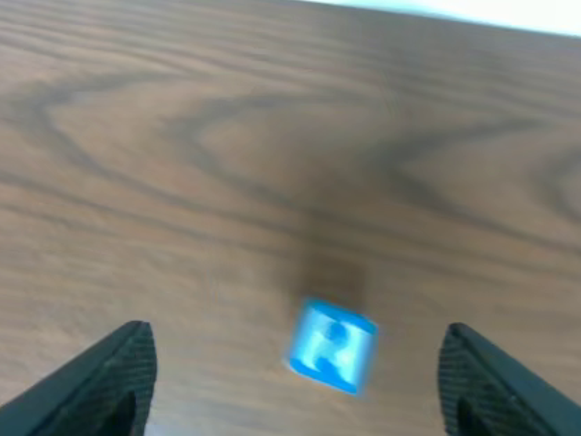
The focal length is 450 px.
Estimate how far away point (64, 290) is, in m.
0.218
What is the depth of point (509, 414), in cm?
6.6
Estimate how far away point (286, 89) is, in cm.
26.0
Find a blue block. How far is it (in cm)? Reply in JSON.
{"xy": [334, 340], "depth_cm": 18.4}
